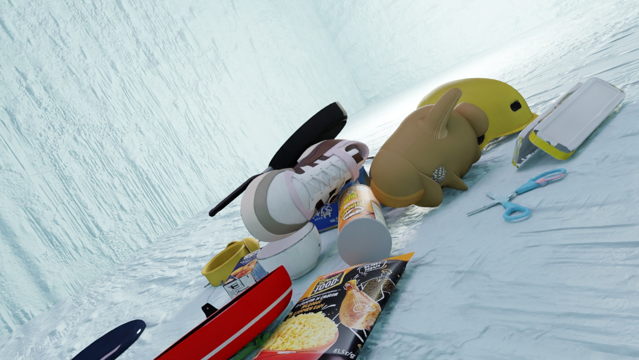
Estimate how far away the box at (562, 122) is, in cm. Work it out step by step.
Edges: (517, 167), (611, 84)
Physical size across the view ~ 18.9 cm
Apparent size = sqrt((611 - 517)**2 + (167 - 84)**2) = 125 px
Focal length ~ 460 px
Depth = focal length * physical size / apparent size = 460 * 18.9 / 125 = 69.6 cm
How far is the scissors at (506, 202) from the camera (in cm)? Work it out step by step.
Edges: (468, 212), (562, 178)
Physical size across the view ~ 12.8 cm
Apparent size = sqrt((562 - 468)**2 + (212 - 178)**2) = 100 px
Depth = focal length * physical size / apparent size = 460 * 12.8 / 100 = 58.9 cm
